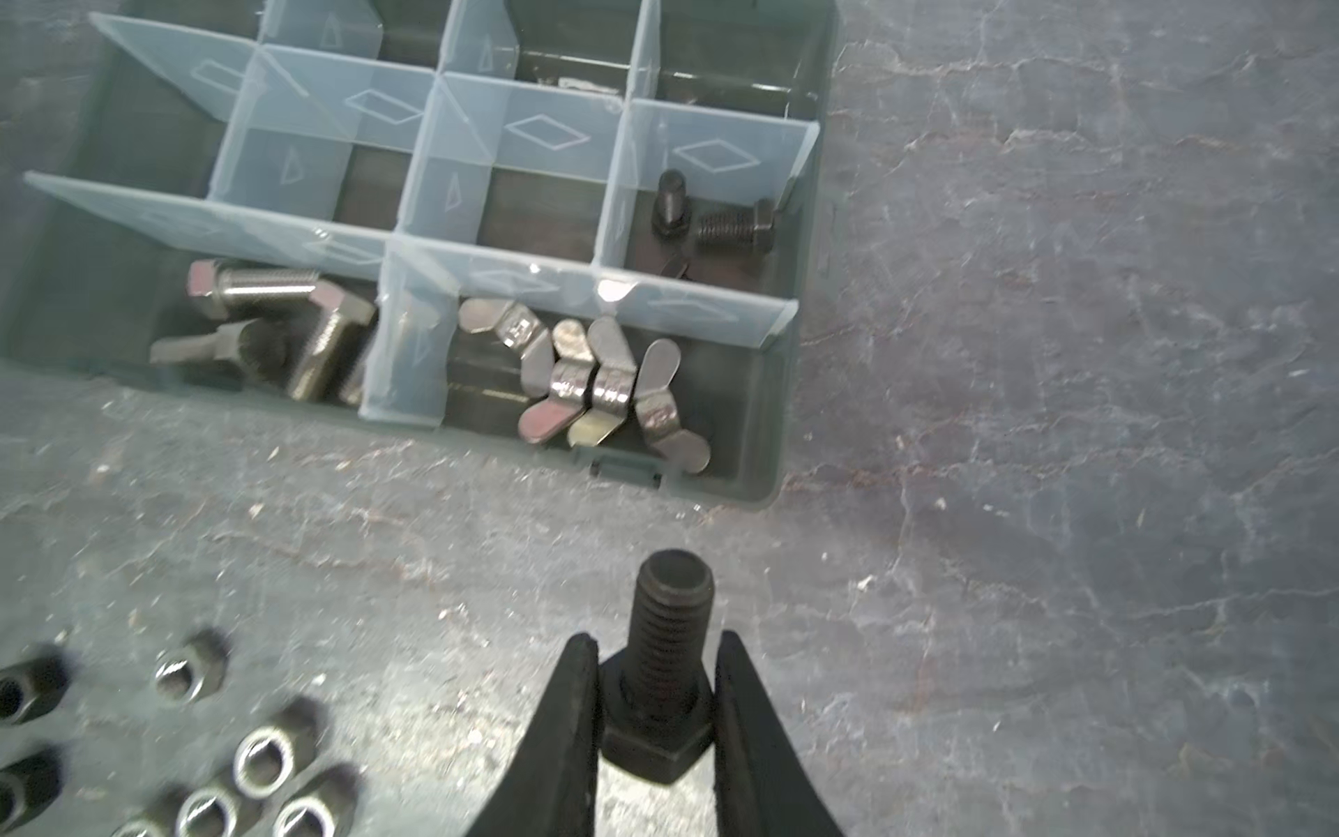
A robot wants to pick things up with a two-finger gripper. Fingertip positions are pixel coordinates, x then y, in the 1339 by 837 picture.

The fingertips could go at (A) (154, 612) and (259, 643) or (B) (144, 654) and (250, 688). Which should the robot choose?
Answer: B

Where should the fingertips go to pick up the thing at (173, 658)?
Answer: [[188, 616], [207, 725]]

